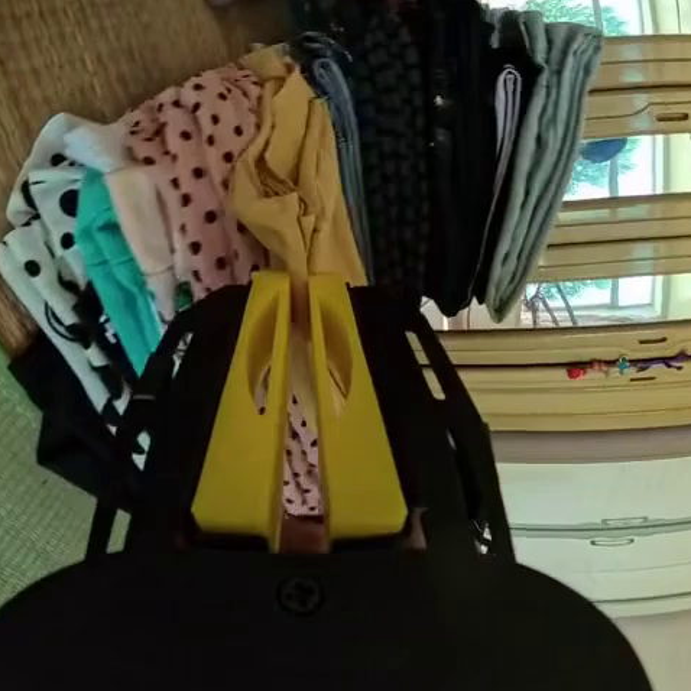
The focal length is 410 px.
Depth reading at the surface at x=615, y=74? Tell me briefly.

I'd estimate 67.7 cm.

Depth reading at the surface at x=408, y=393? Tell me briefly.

I'd estimate 8.8 cm.

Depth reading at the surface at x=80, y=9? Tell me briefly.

I'd estimate 17.8 cm.

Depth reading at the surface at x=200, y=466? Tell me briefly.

I'd estimate 7.1 cm.

